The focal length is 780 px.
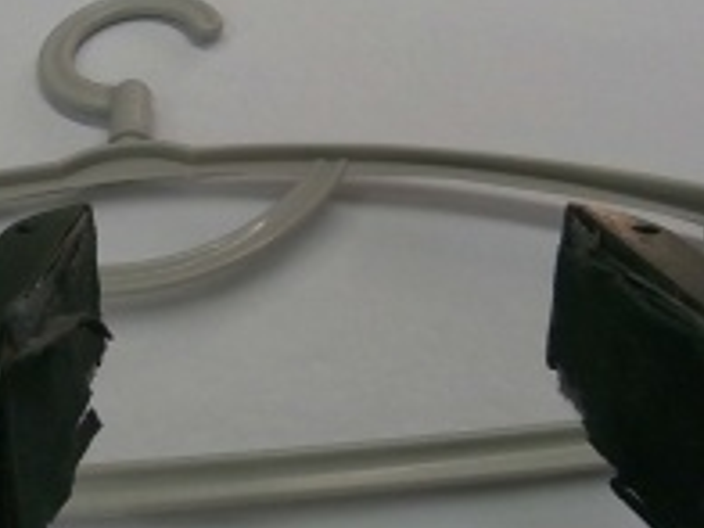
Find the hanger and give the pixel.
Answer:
(303, 199)

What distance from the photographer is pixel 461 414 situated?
0.634ft

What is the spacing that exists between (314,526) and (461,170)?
0.112 metres

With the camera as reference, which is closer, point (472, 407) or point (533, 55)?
point (472, 407)

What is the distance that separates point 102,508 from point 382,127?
13.8 cm

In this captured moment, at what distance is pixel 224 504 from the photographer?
17.5 centimetres

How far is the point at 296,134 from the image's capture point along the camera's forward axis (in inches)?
9.55

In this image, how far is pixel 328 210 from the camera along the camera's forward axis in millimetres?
226

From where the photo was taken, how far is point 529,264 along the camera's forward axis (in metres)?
0.219

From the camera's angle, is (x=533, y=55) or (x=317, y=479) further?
(x=533, y=55)

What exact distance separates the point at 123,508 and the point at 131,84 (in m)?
0.136

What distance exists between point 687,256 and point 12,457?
0.072 m

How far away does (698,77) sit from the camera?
26.5cm

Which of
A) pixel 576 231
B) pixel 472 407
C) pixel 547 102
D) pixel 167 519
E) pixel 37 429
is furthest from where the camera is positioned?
pixel 547 102

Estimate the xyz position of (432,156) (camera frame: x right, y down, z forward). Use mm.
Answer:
(23, -32, 236)

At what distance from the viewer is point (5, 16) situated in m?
0.269

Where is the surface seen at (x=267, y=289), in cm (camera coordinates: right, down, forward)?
(-2.3, 0.7, 20.9)

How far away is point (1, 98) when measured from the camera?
0.245 m
